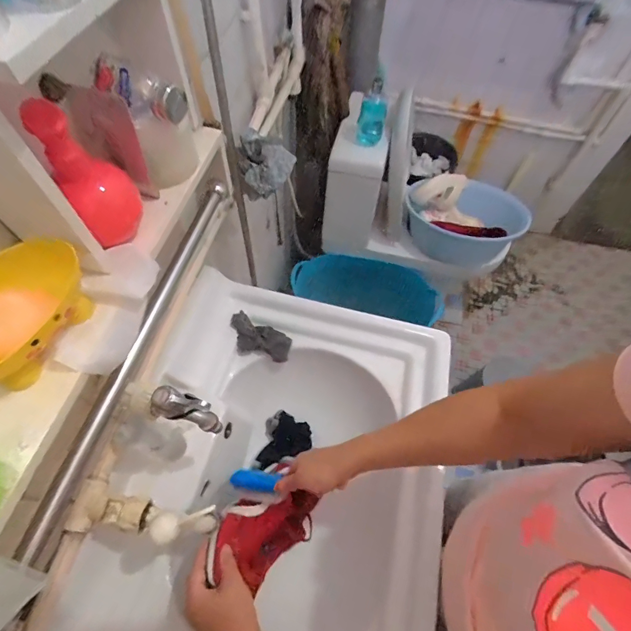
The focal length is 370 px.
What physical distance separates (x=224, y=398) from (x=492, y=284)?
1.515m

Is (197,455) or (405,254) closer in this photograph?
(197,455)

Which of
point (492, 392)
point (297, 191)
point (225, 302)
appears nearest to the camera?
point (492, 392)

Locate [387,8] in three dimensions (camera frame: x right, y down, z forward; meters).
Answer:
(0.227, -0.964, 1.167)

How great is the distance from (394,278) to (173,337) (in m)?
0.981

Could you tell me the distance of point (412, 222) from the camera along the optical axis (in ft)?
3.997

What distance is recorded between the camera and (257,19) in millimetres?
673

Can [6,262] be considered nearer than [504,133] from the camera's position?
Yes

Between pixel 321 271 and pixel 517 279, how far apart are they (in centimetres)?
104.4

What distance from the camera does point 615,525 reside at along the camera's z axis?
0.746 feet

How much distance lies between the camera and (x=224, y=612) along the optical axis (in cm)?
40.0

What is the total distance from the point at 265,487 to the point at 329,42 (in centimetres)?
104.4

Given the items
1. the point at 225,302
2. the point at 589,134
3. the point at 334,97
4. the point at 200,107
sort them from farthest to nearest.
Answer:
the point at 589,134 → the point at 334,97 → the point at 225,302 → the point at 200,107

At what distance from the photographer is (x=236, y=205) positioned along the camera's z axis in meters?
0.649

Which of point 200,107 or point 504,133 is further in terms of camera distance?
point 504,133

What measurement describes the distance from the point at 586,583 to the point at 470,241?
1.055m

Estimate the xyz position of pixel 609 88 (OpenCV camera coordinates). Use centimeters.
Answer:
(108.7, -83.9, 137.5)

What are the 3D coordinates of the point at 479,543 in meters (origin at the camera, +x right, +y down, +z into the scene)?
(0.170, 0.236, 0.384)

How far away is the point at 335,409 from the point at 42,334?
0.582 m

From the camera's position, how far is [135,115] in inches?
12.67

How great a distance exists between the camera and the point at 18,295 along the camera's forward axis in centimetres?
27.8

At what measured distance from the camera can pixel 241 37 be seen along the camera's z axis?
0.696 metres

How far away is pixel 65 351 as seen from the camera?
0.970 feet
